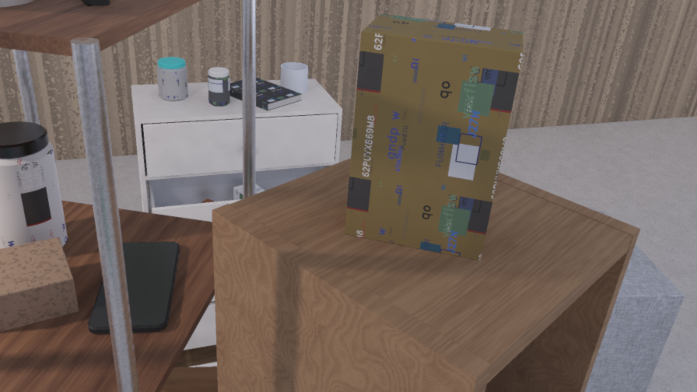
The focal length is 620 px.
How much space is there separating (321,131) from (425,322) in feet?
4.882

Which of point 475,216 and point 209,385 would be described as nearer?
point 475,216

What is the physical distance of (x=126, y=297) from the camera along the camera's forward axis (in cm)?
43.4

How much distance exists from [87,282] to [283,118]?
1165 millimetres

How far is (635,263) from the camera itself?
6.615 feet

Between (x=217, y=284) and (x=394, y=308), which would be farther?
(x=217, y=284)

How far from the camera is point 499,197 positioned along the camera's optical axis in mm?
533

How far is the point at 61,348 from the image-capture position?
571 mm

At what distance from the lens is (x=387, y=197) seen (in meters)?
0.437

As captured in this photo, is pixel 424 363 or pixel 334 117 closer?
pixel 424 363

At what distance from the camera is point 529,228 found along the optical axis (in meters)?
0.489

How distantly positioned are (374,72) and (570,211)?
0.743 ft

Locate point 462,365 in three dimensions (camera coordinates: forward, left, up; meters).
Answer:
(0.346, -0.063, -0.095)

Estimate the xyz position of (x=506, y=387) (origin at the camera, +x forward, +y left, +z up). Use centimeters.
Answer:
(63.0, -16.0, -19.5)

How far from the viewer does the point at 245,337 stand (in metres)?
0.501

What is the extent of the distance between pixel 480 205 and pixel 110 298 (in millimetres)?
262

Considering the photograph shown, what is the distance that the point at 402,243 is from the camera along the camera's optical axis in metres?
0.451
